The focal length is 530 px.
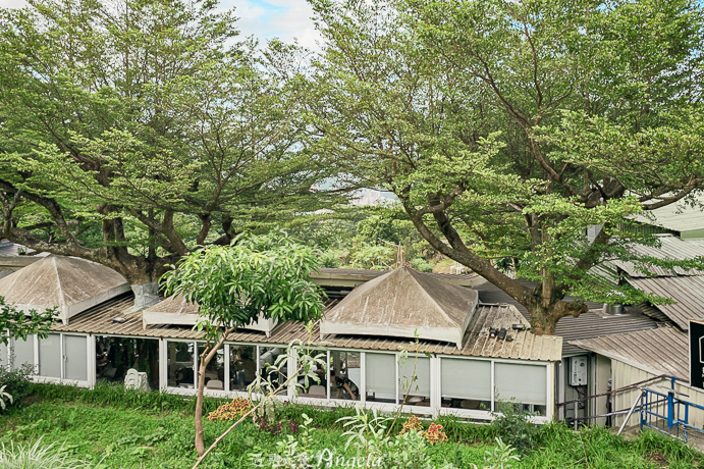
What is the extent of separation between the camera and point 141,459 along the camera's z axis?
972cm

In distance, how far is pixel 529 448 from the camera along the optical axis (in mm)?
10199

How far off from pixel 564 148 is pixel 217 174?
31.0 feet

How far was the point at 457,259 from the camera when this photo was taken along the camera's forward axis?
14668 millimetres

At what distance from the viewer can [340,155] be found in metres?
14.8

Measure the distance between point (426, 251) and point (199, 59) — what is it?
28641mm

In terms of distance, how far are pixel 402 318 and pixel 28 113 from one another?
12.8m

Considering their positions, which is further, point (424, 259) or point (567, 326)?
point (424, 259)

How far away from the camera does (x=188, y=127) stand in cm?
1550

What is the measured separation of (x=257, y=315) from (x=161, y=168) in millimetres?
7423

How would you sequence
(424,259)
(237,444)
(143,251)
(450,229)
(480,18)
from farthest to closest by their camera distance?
(424,259) → (143,251) → (450,229) → (480,18) → (237,444)

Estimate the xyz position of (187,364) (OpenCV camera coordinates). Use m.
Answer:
(-4.21, 3.31, 13.44)

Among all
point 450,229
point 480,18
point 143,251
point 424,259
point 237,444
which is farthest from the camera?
point 424,259

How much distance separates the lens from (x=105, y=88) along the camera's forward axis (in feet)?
49.8

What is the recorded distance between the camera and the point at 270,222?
15710 millimetres

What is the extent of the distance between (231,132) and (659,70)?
10.8 meters

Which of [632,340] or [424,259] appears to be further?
[424,259]

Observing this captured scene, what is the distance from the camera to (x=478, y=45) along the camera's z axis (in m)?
12.1

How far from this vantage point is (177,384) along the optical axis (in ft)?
44.1

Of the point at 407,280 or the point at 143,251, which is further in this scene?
the point at 143,251

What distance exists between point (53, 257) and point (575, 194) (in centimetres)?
1484

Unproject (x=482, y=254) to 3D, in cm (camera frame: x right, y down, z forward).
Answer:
(385, 57, 1612)

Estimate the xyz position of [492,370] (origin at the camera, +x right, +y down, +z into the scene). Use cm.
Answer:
(299, 291, 1179)
